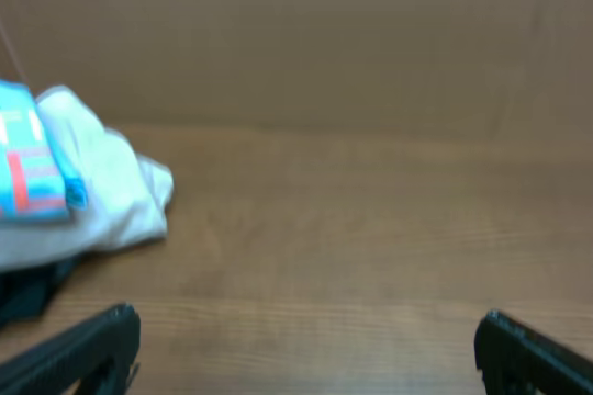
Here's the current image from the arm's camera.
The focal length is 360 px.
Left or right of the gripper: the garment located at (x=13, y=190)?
Left
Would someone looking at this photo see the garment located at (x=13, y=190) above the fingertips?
Yes
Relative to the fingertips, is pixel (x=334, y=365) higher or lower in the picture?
Lower
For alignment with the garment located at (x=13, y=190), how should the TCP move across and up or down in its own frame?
Left: 208 millimeters / down: 32 millimeters
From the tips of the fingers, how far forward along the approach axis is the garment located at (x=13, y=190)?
About 154 millimeters
